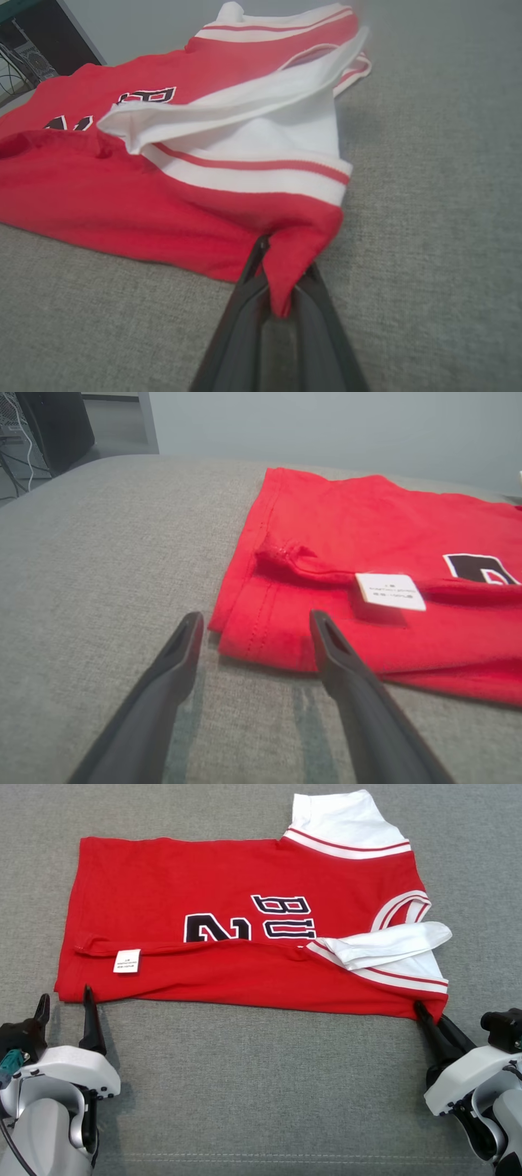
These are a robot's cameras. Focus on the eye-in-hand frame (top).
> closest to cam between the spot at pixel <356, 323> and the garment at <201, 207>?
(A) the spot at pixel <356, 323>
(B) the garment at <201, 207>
A
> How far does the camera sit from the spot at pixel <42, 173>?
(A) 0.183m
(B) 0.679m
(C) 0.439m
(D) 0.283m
A
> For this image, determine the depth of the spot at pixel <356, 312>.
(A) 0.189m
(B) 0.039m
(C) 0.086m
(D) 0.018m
C
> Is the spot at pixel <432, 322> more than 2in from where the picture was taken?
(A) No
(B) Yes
B
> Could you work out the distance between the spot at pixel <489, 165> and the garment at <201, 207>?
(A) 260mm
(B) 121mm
B
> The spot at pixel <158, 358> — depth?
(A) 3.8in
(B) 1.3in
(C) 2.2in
A
